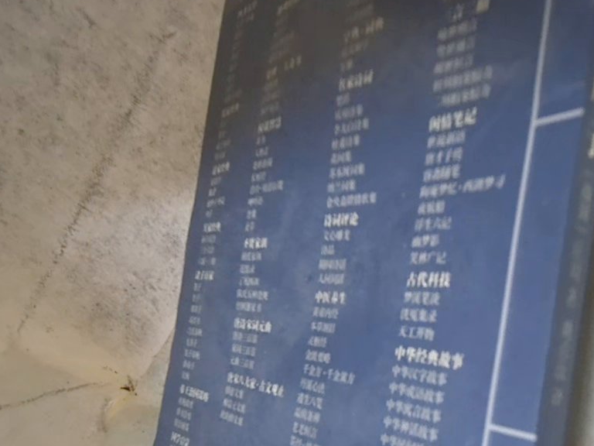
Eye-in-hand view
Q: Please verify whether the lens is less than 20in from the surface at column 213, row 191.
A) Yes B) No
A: A)
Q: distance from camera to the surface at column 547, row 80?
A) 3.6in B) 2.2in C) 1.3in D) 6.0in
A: A)
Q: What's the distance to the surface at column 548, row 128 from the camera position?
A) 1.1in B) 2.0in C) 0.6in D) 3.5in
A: D)
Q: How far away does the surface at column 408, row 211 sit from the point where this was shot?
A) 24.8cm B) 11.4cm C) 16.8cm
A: B)
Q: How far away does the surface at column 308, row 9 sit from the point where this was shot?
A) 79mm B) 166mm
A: B)
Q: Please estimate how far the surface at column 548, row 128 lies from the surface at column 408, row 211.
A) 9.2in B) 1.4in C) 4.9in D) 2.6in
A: B)
